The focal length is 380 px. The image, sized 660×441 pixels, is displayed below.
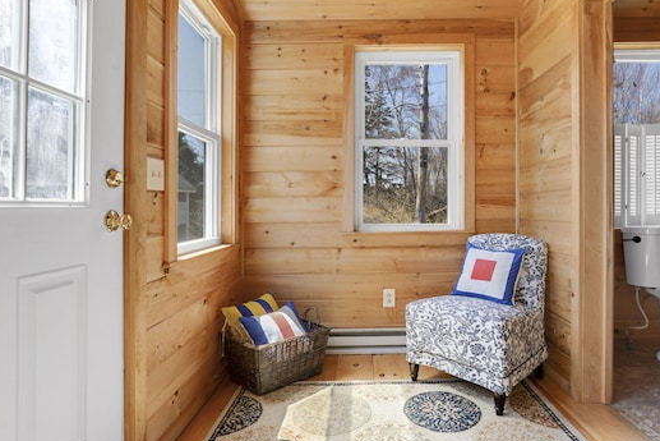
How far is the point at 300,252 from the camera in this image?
2521 mm

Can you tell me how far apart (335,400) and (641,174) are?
93.2 inches

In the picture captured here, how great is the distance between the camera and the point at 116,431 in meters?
1.30

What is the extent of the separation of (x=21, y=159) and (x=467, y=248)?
2079 millimetres

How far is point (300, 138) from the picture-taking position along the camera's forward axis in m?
2.48

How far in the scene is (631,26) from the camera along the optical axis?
239 cm

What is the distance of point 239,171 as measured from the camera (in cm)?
247

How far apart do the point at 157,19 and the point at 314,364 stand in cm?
180

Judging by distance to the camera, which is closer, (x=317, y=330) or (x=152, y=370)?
(x=152, y=370)

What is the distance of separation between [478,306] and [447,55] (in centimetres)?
166

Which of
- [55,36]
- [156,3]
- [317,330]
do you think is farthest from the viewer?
[317,330]

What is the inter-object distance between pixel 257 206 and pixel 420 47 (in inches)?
58.9

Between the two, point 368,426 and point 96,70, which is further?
point 368,426

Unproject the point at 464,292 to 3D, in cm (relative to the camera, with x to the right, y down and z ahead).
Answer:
(76, 40, 211)

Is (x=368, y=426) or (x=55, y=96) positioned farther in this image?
(x=368, y=426)

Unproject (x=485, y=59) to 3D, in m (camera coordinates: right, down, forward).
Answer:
(1.02, -1.05, 2.39)

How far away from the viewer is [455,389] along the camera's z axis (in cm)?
195

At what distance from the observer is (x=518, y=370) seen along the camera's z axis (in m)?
1.77

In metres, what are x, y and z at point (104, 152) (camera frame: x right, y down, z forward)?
(-0.70, -0.21, 1.22)

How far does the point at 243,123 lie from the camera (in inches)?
98.0

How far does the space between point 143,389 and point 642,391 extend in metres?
2.31

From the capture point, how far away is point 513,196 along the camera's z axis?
241 cm

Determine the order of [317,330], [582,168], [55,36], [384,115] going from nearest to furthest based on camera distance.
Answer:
[55,36]
[582,168]
[317,330]
[384,115]
